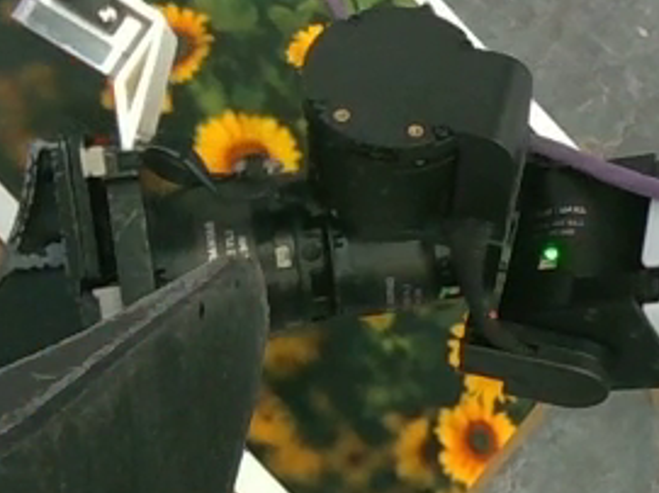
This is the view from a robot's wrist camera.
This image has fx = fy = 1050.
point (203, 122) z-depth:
565 mm
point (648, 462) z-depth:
584 mm
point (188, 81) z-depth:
571 mm
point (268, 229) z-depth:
368 mm
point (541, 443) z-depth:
566 mm
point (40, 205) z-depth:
371 mm
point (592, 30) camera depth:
699 mm
